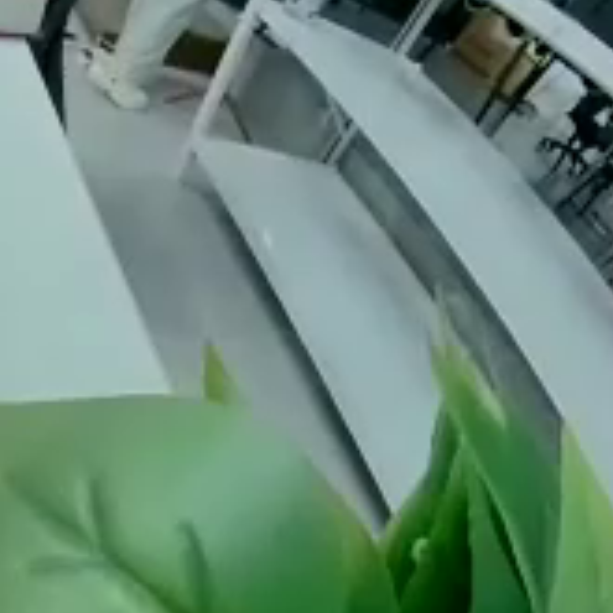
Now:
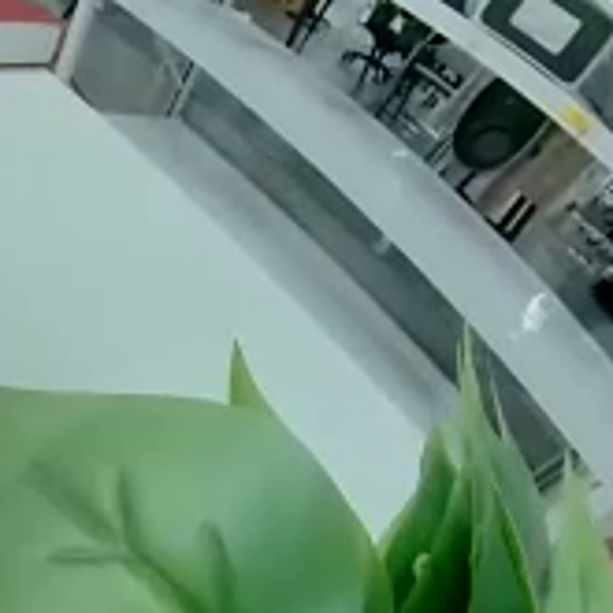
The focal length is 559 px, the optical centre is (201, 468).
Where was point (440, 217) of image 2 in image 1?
[596, 325]
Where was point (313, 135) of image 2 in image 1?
[458, 204]
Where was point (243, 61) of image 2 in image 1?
[396, 111]
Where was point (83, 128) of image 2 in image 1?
[6, 103]
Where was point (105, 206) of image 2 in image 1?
out of view
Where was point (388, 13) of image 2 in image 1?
[593, 101]
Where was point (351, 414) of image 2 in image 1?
hidden
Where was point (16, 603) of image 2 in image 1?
moved
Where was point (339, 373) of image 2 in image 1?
hidden
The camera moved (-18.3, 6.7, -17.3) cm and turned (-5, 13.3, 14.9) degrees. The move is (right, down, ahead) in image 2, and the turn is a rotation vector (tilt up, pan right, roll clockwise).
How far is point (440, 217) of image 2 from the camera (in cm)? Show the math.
In image 1: (596, 325)
Lens distortion: too large to triangulate
Depth by eye ≈ 131.4 cm
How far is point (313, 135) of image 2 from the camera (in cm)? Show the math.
In image 1: (458, 204)
Lens distortion: too large to triangulate
Depth by eye ≈ 125.1 cm
